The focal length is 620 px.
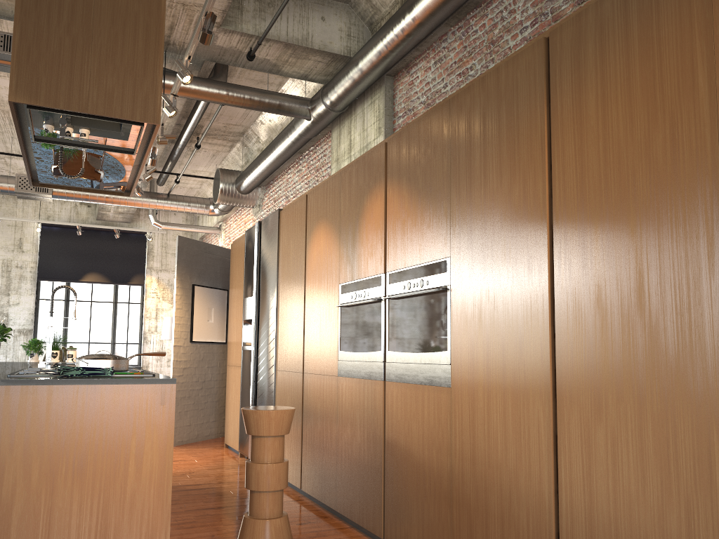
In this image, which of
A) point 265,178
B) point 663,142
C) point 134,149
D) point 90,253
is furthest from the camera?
point 90,253

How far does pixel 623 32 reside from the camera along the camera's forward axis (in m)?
2.68

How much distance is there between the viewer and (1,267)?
14778 mm

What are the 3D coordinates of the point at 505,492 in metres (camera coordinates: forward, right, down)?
(3.22, 0.76, 1.05)

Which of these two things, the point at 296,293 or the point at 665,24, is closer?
the point at 665,24

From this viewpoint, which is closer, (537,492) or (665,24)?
(665,24)

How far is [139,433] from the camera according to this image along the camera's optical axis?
2.87 meters

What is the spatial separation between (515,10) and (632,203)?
2.89m

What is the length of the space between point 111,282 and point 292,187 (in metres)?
7.99

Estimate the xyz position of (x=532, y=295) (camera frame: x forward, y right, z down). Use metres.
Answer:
(3.12, 0.87, 0.03)

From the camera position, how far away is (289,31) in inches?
261

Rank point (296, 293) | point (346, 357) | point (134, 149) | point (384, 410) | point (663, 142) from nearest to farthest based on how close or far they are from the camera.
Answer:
point (663, 142) < point (134, 149) < point (384, 410) < point (346, 357) < point (296, 293)

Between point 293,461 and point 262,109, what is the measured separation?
404 centimetres

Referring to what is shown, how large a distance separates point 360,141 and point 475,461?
15.0 ft

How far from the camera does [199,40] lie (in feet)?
14.7

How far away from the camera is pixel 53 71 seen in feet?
9.54

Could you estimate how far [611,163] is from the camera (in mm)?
2695

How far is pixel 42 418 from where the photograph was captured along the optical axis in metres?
2.71

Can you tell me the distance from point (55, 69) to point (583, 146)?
97.7 inches

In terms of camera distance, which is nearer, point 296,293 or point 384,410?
point 384,410

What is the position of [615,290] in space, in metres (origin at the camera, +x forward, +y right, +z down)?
(2.64, 1.09, 0.01)

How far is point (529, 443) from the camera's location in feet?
10.1

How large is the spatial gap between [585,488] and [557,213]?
126 centimetres
